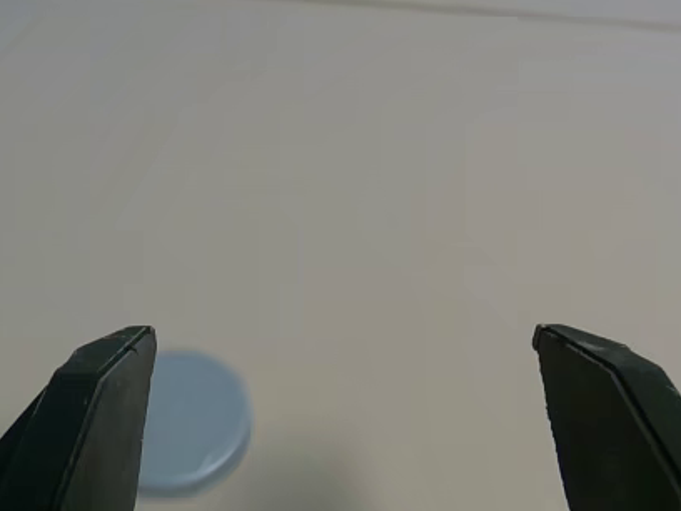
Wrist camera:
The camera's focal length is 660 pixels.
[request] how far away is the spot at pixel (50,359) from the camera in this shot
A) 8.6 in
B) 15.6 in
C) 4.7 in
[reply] A
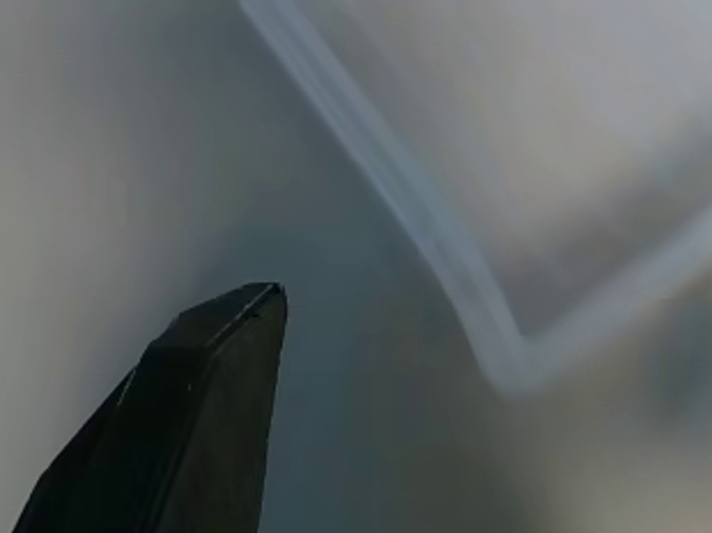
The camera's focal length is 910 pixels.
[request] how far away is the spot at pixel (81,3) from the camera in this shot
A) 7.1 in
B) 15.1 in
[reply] A
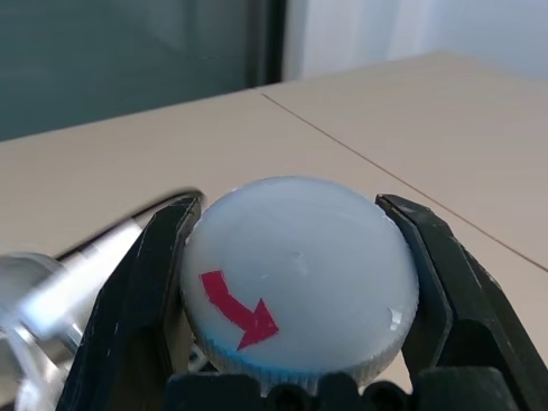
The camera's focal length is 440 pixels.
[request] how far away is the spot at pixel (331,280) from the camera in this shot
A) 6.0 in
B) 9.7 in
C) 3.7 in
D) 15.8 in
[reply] C
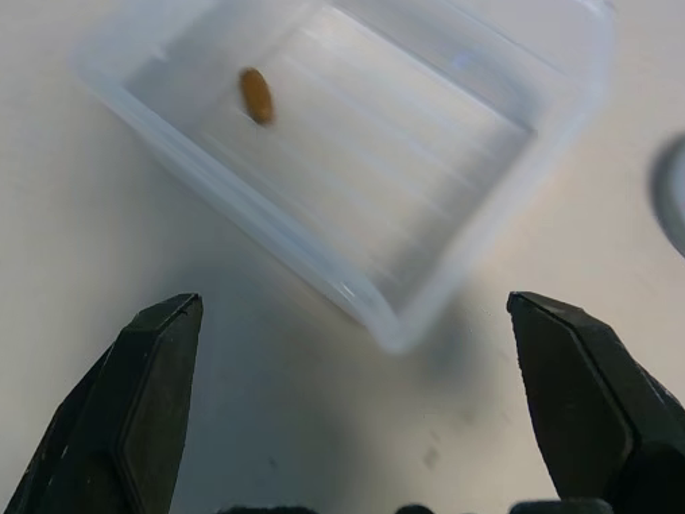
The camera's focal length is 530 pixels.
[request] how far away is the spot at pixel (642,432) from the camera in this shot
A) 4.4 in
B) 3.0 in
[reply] B
